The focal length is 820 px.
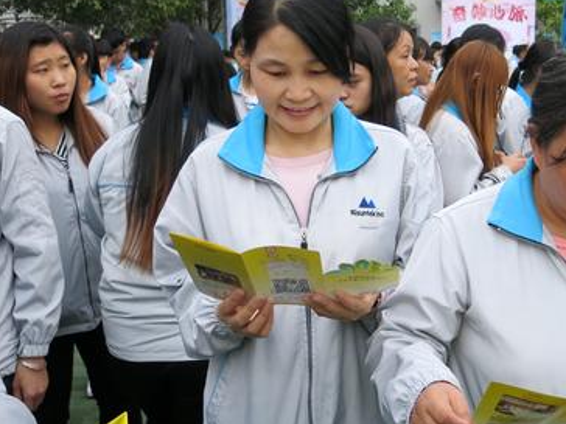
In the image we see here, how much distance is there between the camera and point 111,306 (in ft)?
8.83

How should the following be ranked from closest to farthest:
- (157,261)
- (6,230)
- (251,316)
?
(251,316), (157,261), (6,230)

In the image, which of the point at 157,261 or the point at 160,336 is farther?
the point at 160,336

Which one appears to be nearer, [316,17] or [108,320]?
[316,17]

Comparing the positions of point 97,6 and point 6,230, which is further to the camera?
point 97,6

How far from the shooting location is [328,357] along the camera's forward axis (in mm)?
1904

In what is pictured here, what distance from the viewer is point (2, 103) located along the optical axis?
326 cm

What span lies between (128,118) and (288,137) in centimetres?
242

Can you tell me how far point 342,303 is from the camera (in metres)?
1.71

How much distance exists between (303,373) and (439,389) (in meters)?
0.52

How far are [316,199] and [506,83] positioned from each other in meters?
2.13

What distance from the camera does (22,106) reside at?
10.6 ft

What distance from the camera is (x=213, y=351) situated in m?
1.93

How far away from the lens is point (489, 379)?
1.57 m

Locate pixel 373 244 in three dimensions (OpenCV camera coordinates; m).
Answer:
(0.22, 0.08, 1.92)

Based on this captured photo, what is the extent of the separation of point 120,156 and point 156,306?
0.50m

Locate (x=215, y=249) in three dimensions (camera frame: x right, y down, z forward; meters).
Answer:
(-0.13, 0.07, 1.57)

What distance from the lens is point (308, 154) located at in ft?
6.58

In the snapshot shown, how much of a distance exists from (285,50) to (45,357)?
1.56 metres

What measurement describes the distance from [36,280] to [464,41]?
2648 mm

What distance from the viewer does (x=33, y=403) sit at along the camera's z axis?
2642 mm

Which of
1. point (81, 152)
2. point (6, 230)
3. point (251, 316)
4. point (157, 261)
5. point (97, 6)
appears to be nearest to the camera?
point (251, 316)

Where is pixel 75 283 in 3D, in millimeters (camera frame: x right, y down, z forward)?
(-761, 262, 3126)
